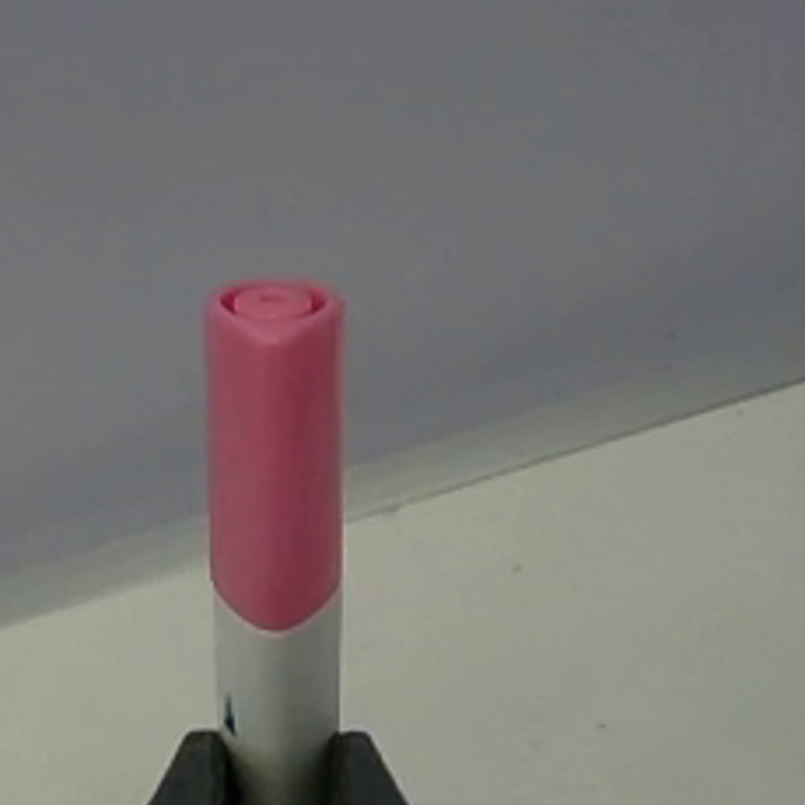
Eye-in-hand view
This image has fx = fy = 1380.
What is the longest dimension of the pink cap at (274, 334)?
around 0.032 metres
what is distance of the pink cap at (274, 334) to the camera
around 0.118 metres
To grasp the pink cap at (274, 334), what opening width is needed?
around 0.012 metres
